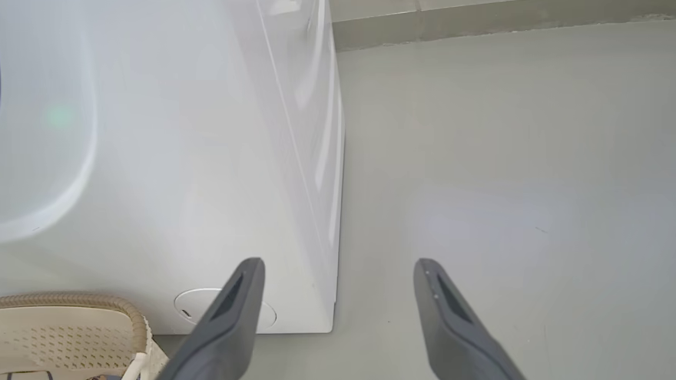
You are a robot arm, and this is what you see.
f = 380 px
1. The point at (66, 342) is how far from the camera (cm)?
41.2cm
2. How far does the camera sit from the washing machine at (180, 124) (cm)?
22.2cm
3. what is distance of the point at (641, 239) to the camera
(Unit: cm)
47.0cm
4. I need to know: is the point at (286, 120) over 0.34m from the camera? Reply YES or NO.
NO
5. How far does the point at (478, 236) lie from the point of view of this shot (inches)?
20.1in
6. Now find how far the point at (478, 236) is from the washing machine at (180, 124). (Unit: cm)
41.8cm
